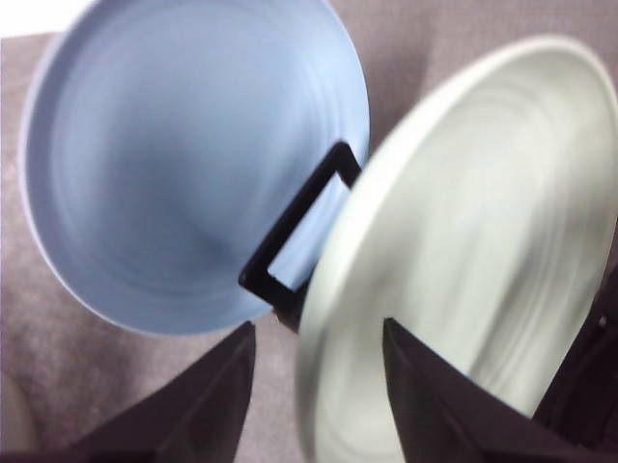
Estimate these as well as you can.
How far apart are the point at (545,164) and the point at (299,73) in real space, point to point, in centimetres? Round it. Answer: About 15cm.
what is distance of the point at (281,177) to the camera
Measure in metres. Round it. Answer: Its depth is about 0.28m.
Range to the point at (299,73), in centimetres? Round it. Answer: It's about 26cm away.
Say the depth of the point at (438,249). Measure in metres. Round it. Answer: I'd estimate 0.18m.
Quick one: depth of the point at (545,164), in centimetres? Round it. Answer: Its depth is about 20cm.
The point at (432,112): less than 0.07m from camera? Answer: No.
